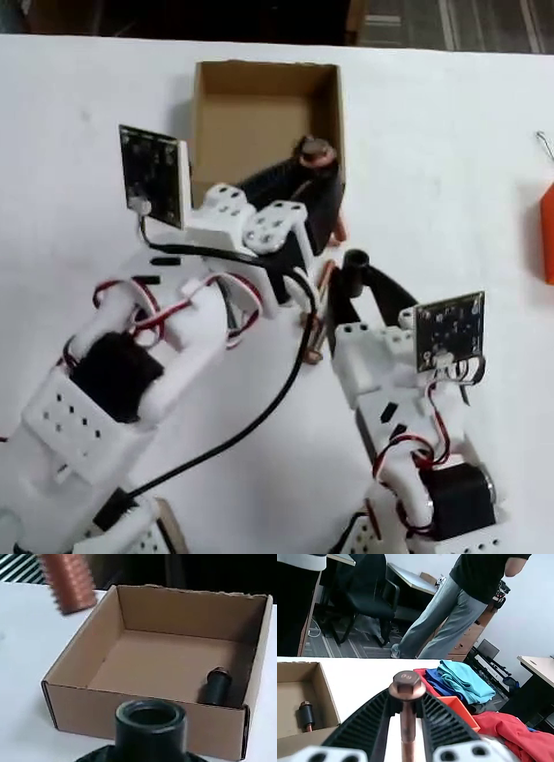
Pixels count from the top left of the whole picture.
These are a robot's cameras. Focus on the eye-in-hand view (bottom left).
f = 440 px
**depth from camera for pixel (235, 595)
I need it in cm.**
39.8 cm

**Give me the range from the camera to the box at (164, 664). I need it in cm.**
40.5 cm

**Along the viewing direction, how far away is pixel (19, 682)? I need it in cm.**
41.0 cm

**Say the depth of pixel (195, 601). I need it in cm.**
41.5 cm

**Along the camera's optical axis, how much farther is pixel (170, 570) than pixel (240, 602)? I need it in cm.**
81.5 cm

